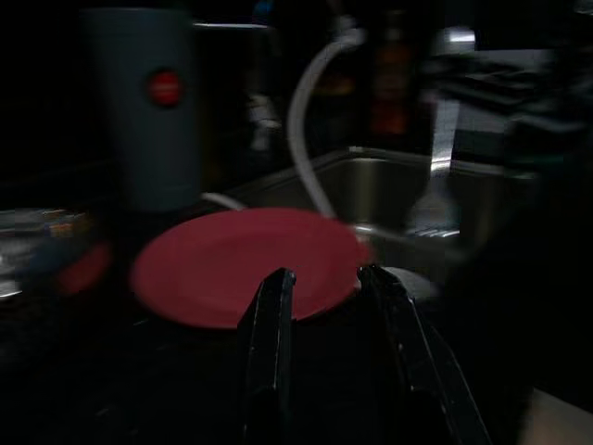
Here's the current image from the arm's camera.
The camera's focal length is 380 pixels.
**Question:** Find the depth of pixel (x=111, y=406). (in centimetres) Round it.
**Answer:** 23

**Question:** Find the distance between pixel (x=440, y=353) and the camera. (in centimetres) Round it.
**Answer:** 7

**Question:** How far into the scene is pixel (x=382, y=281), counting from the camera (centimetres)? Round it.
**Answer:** 9

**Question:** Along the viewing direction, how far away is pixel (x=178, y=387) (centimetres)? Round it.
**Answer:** 25

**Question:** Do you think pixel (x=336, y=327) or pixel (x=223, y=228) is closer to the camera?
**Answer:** pixel (x=336, y=327)

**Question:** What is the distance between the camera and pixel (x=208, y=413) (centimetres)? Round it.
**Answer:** 23

